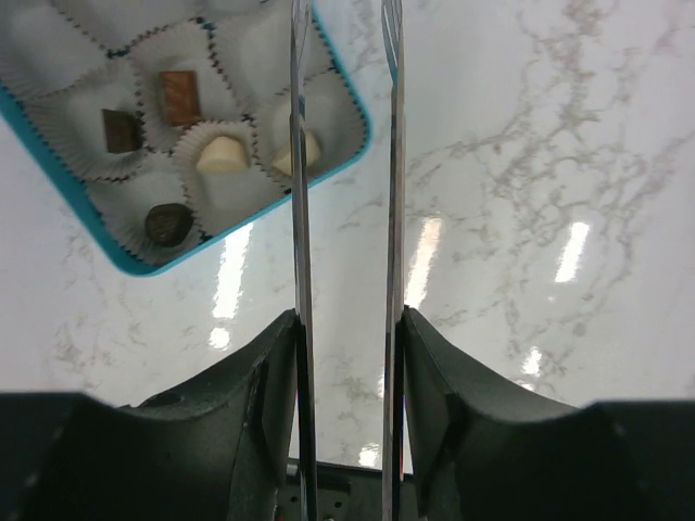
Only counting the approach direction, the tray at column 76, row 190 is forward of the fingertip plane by 13 cm.
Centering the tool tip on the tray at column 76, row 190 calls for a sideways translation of 17 cm left.
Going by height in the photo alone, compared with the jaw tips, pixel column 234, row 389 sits lower.
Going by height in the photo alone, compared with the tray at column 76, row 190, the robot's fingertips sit lower.
